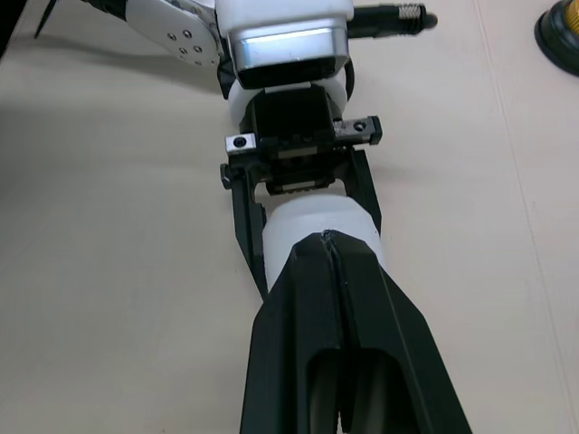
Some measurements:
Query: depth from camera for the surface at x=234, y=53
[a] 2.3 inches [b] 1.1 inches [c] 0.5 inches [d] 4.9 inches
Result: d
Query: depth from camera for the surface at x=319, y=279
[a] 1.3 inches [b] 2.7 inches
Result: b
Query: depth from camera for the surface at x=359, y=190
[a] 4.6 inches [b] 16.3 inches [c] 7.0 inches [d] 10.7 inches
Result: c
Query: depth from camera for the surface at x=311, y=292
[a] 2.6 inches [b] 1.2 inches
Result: a
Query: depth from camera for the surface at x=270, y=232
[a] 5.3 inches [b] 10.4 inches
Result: a
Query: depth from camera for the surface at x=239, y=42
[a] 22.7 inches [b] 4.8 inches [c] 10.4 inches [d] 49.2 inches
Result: b
